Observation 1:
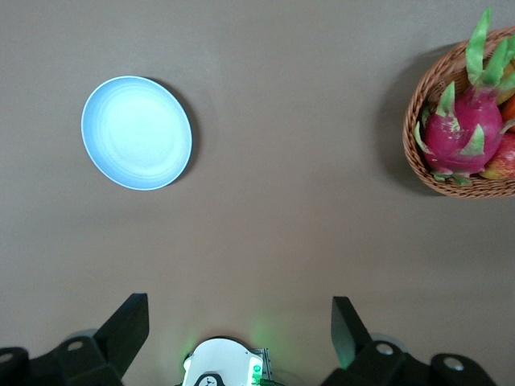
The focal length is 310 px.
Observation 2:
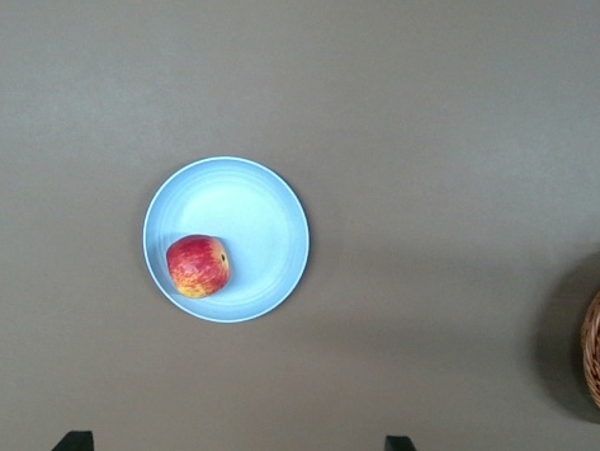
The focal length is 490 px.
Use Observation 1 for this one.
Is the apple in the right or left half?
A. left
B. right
B. right
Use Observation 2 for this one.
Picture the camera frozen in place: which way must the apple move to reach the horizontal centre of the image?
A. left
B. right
B. right
